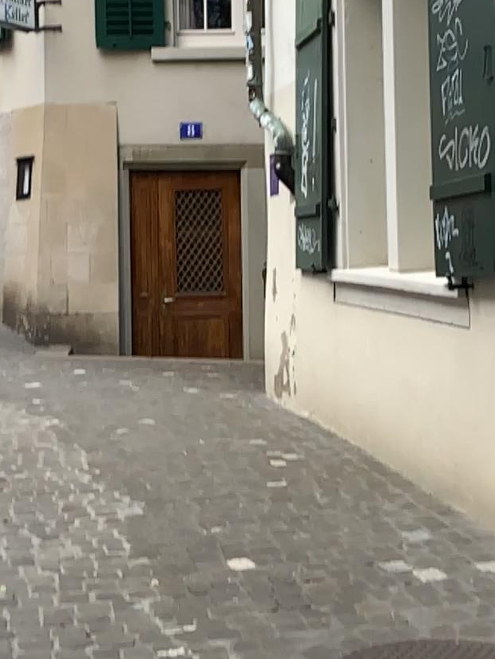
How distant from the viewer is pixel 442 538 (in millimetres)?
4715

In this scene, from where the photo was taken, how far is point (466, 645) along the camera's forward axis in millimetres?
3713

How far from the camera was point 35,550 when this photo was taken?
458 cm

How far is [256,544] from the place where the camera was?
4.67 metres
